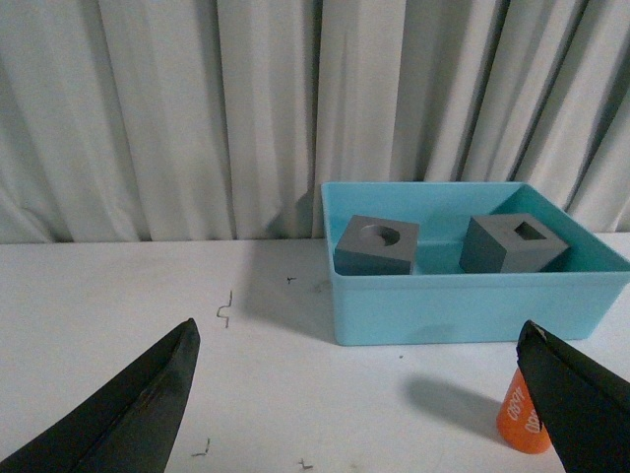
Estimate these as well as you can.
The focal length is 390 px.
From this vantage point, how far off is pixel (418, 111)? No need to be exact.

I'd estimate 55 cm.

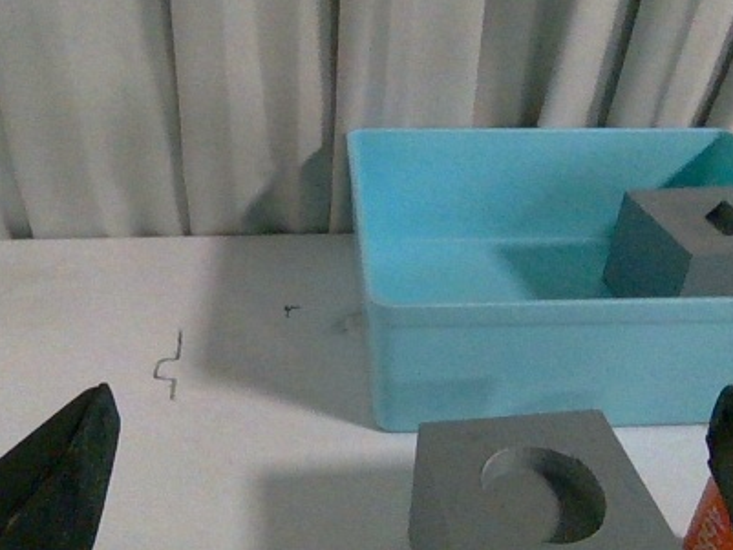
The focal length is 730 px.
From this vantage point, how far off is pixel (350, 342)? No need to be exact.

I'd estimate 52 cm.

